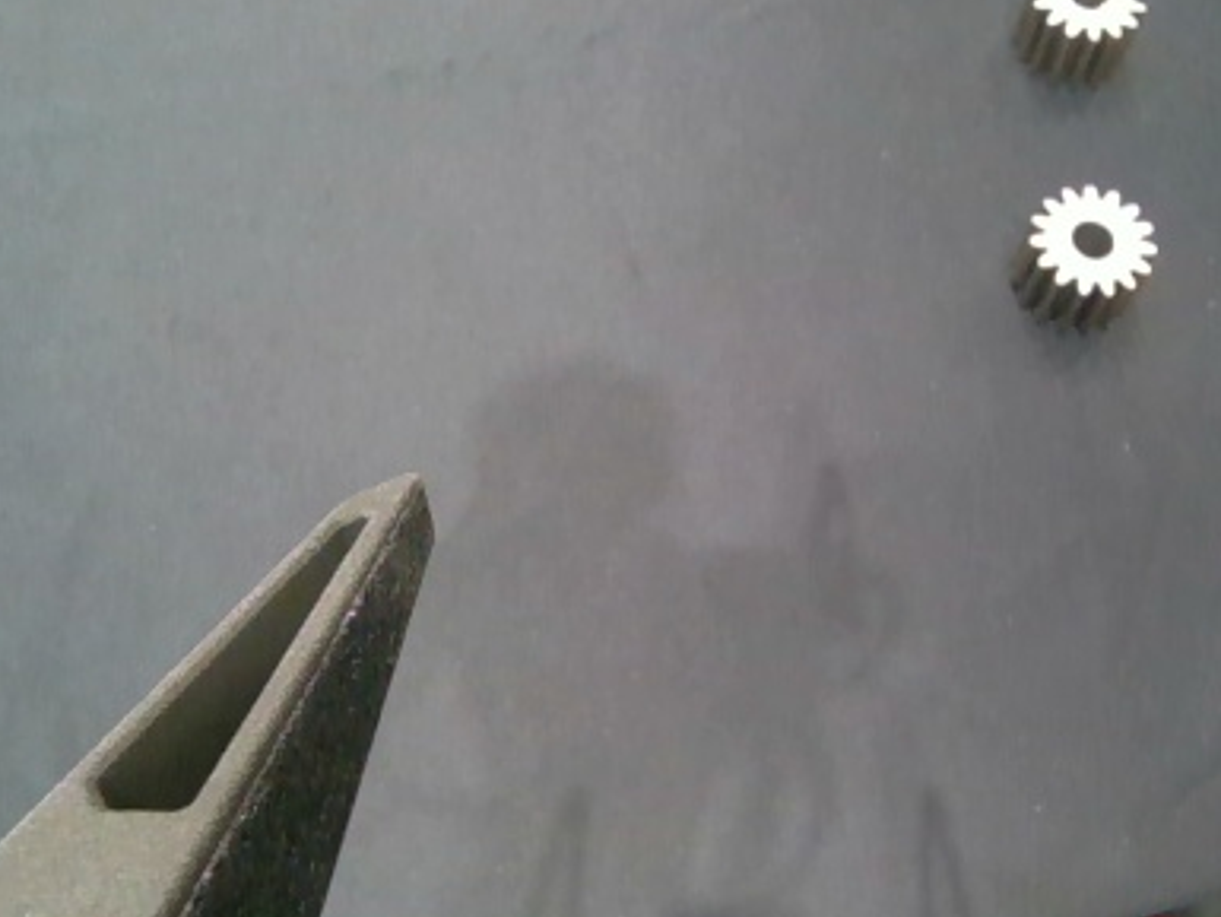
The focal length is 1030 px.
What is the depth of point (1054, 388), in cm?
35.3
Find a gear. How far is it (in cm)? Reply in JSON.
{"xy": [1086, 255], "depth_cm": 35.6}
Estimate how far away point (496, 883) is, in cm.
30.0
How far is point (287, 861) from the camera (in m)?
0.084
